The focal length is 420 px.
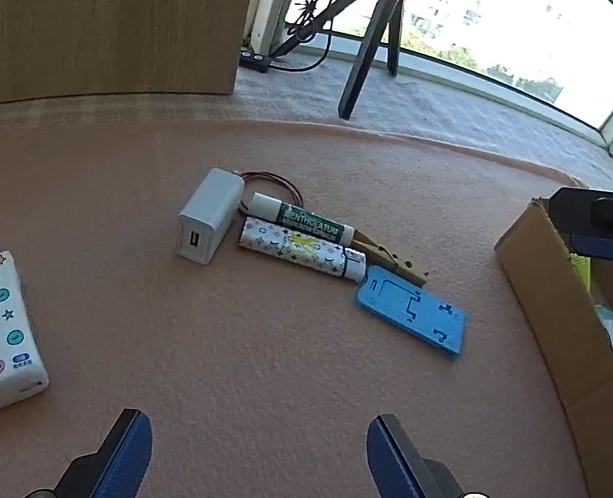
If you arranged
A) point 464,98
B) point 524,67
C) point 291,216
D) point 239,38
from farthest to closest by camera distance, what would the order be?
1. point 524,67
2. point 464,98
3. point 239,38
4. point 291,216

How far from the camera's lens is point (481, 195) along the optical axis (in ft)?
1.337

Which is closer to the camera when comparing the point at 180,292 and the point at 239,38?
the point at 180,292

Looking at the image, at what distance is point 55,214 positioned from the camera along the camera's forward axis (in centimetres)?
23.6

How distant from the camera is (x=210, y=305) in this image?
9.00 inches

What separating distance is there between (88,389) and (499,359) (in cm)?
26.4

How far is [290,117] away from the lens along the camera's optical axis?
38.8 cm

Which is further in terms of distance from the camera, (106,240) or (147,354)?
(106,240)

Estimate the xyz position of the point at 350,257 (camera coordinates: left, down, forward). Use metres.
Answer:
(-0.029, 0.005, 0.271)

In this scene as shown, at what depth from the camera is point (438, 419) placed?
22.6 centimetres

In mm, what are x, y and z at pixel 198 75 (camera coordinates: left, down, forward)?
(95, -164, 360)

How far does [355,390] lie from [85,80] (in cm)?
33.7

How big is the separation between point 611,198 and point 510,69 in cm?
67.2

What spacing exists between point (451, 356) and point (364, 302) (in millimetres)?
70

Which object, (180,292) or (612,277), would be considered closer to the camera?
(180,292)

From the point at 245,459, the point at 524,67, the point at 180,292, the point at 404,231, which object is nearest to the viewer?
the point at 245,459

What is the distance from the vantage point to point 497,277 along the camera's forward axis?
1.084ft

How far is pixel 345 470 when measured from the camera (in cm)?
19.0

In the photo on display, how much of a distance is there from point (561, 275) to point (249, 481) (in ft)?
0.844

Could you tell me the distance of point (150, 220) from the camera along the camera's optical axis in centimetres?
25.5

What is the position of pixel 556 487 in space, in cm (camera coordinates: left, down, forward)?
(-17.9, 15.3, 21.8)

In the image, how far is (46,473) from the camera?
5.59 inches

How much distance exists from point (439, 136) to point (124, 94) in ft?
1.117
